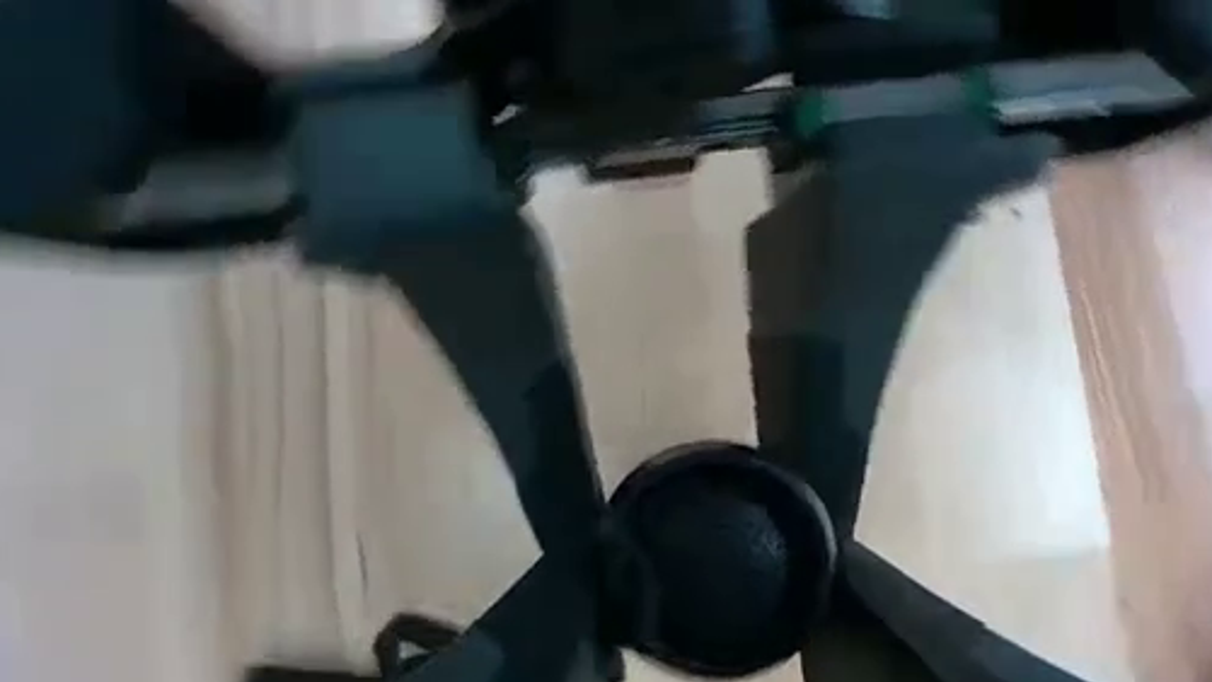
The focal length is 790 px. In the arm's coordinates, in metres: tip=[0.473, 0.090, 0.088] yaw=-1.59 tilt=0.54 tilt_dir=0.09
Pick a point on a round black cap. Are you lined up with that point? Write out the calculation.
Round black cap: pixel (710, 562)
Going straight down, the gripper lands at: (727, 571)
Error right in the picture ~ -0.003 m
Error up in the picture ~ 0.001 m
Picture right, in the arm's axes = (cos(yaw), sin(yaw)) = (cos(-1.59), sin(-1.59)) = (-0.019, -1.000)
Picture up, in the arm's axes = (-sin(yaw), cos(yaw)) = (1.000, -0.019)
Move = error right * picture right + error up * picture up = -0.003 * (-0.019, -1.000) + 0.001 * (1.000, -0.019) = (0.001, 0.003) m
Goal = tip + move = (0.473, 0.090) + (0.001, 0.003) = (0.474, 0.093) m
Length of the move = sqrt(0.001**2 + 0.003**2) = 0.003 m
Lined up (within 0.02 m)? 0.003 < 0.02, so yes
